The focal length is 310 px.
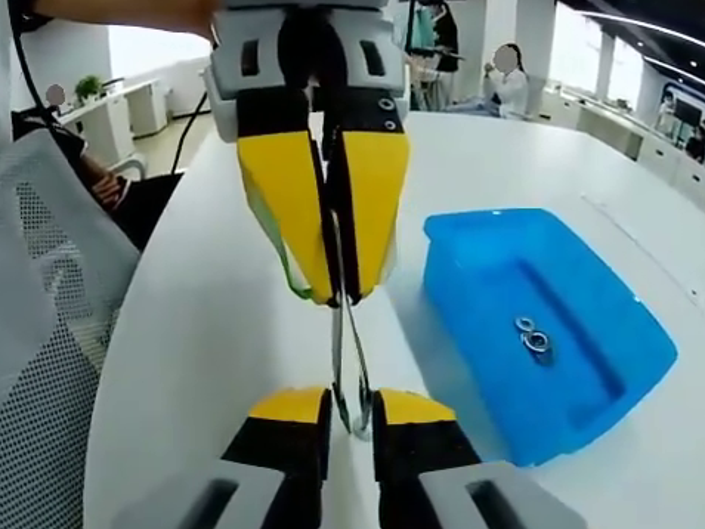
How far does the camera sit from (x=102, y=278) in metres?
0.208

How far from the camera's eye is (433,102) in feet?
6.621

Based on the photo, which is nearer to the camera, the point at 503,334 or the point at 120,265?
the point at 503,334

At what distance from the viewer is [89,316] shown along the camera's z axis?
18.4 centimetres

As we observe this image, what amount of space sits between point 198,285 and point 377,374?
149 mm

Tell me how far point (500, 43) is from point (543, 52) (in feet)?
2.163

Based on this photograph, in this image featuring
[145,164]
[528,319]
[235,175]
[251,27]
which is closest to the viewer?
[251,27]

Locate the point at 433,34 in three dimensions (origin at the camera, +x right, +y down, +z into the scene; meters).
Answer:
(0.468, -1.313, 1.396)

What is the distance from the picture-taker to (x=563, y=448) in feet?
0.294

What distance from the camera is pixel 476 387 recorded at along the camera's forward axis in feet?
0.535

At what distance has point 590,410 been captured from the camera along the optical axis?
138 mm

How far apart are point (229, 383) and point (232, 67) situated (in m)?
0.159

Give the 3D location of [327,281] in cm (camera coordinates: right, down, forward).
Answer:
(-0.6, 0.4, 7.9)

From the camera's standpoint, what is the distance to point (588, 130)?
7.083 ft

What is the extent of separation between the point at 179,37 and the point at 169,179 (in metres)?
3.792

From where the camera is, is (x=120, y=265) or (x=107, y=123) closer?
(x=120, y=265)

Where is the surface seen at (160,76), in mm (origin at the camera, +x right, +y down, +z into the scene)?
(-2641, -2531, 3092)

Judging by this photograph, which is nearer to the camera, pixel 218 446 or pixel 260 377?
pixel 218 446

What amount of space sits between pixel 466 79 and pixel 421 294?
15.087ft

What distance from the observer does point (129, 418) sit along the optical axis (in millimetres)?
132

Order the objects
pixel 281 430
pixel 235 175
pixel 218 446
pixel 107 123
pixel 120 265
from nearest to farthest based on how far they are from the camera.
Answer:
pixel 281 430
pixel 218 446
pixel 120 265
pixel 235 175
pixel 107 123

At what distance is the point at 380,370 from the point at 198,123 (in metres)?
4.196

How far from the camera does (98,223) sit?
8.12 inches
